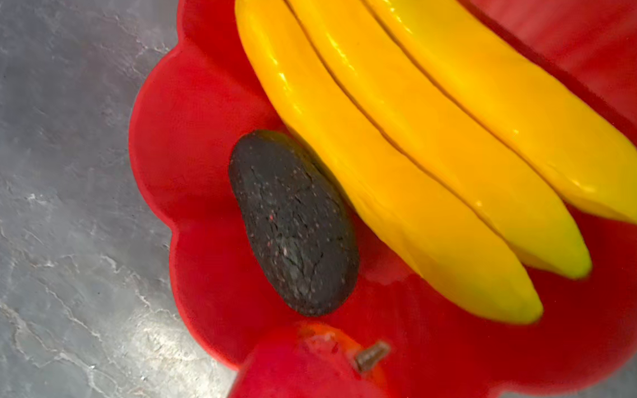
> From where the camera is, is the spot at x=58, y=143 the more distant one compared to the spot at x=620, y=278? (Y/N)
Y.
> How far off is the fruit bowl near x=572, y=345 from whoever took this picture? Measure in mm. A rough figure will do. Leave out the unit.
168
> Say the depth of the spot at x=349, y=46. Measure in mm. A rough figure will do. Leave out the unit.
182
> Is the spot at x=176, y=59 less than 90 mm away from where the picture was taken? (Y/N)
N.
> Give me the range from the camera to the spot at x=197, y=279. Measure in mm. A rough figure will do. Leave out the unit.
183
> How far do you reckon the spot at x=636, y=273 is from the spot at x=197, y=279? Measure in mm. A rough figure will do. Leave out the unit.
195
